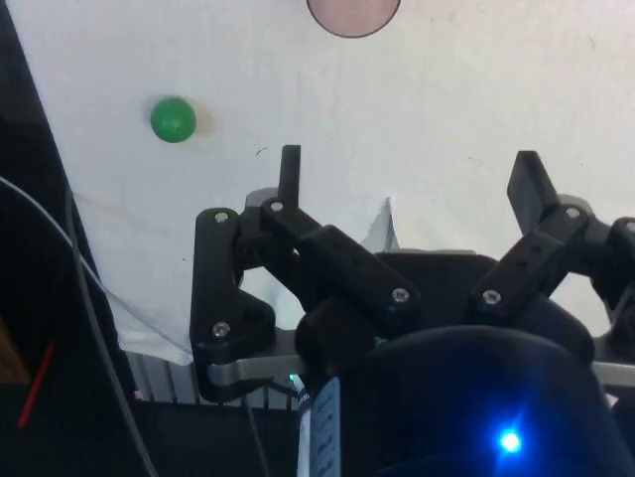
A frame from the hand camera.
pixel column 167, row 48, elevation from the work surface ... 0.0 centimetres.
